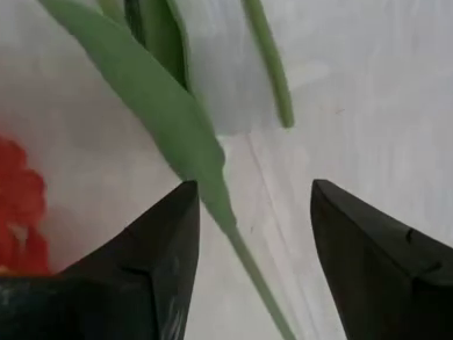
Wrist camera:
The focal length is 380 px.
Q: you need to point at the thin green stem at pixel x=234, y=234 - up or down in your camera picture?
A: Down
Q: How much lateral travel brings the tool tip in line with the thin green stem at pixel x=234, y=234, in meters?
A: Left by 0.005 m
Q: Guess how far the thin green stem at pixel x=234, y=234 is from the lens. Answer in meters.
A: 0.152 m
